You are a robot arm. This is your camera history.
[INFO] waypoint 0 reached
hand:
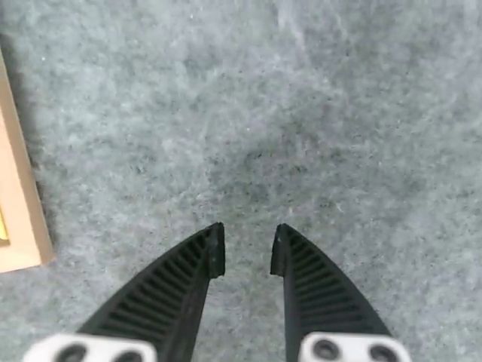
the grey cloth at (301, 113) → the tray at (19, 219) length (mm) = 115
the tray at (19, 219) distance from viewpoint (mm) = 127
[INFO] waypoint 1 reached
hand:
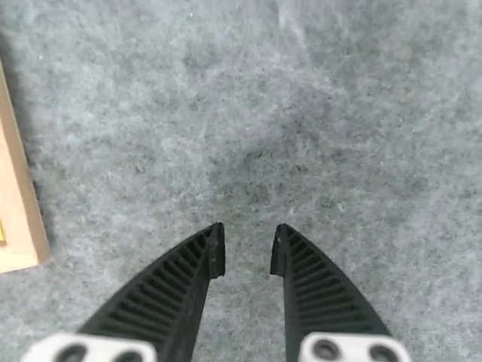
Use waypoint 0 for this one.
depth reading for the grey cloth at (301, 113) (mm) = 137
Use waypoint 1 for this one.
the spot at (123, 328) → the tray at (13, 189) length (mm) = 80
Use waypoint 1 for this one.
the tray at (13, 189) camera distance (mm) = 124
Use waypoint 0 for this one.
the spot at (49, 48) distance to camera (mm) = 130
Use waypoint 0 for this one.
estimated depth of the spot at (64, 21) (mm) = 129
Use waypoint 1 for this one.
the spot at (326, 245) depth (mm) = 142
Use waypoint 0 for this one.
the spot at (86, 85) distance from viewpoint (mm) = 132
